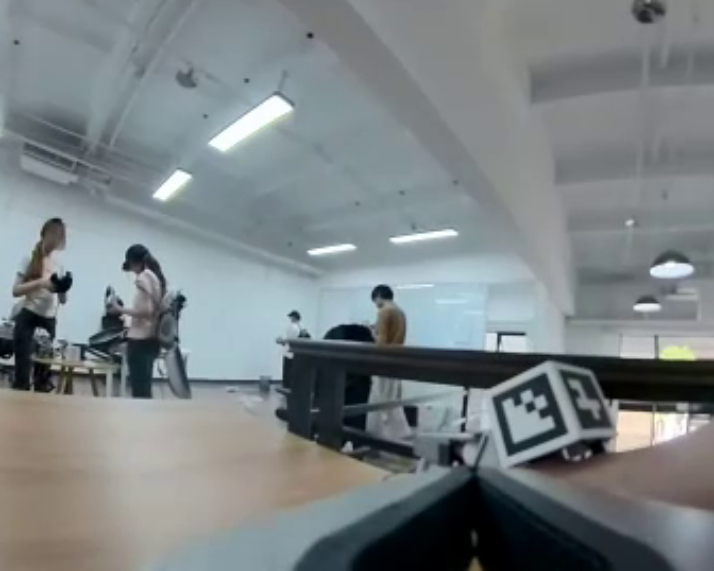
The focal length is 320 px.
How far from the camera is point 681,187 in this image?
2.651m

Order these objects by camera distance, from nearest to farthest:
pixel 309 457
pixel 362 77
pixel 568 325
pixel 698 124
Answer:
pixel 309 457, pixel 362 77, pixel 698 124, pixel 568 325

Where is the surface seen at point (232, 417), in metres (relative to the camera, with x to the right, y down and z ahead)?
(-0.396, 0.392, 0.958)

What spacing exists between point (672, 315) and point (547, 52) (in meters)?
4.782

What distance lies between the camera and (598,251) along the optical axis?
433.4cm

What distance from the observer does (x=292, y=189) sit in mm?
5140

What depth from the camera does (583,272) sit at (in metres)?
4.733

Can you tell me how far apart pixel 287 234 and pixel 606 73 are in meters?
5.322

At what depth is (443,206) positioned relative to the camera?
4748mm

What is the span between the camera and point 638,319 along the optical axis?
3972 millimetres

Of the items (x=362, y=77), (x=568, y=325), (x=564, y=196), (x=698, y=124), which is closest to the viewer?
(x=362, y=77)

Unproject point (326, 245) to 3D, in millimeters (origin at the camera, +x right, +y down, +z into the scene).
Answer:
(-595, -768, 6273)

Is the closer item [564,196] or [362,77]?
[362,77]

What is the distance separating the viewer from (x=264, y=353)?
5653 millimetres

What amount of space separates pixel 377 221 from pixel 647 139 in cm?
423.4

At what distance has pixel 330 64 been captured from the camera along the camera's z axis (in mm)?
2779

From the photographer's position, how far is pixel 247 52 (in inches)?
107.13

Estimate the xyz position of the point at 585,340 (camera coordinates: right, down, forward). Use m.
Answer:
(3.788, 0.909, 4.407)

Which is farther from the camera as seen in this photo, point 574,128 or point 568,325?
point 568,325

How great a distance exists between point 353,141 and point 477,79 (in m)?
2.339

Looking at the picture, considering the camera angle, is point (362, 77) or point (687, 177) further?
point (687, 177)

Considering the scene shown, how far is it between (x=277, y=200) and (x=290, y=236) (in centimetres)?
75.9

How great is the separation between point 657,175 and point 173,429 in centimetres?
456.3
